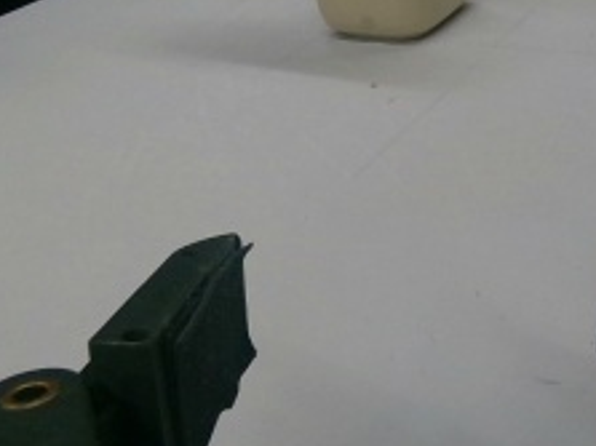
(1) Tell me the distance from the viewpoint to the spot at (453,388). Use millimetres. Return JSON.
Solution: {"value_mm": 150}
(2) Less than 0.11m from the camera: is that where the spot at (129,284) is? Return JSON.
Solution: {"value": false}
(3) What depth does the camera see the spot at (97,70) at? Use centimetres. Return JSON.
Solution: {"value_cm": 42.1}
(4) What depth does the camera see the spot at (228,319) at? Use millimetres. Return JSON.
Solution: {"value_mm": 91}
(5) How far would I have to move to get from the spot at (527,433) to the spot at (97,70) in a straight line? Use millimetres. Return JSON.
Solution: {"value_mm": 377}
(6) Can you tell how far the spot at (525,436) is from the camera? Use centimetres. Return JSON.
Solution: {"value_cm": 13.3}
